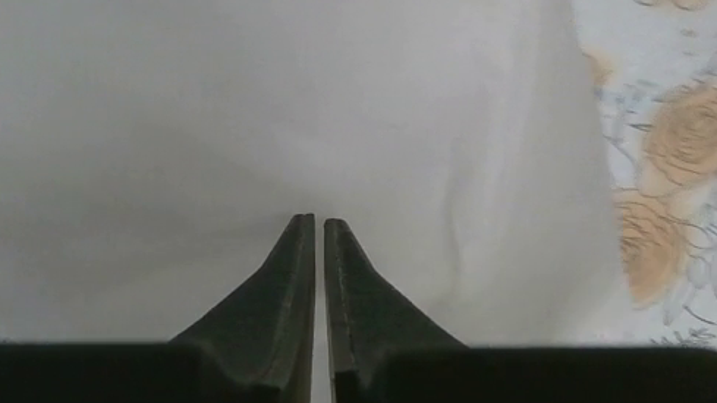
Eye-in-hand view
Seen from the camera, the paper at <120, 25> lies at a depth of 0.177m.
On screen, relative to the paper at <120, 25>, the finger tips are lower.
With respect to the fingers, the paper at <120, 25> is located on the left.
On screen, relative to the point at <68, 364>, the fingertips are higher.
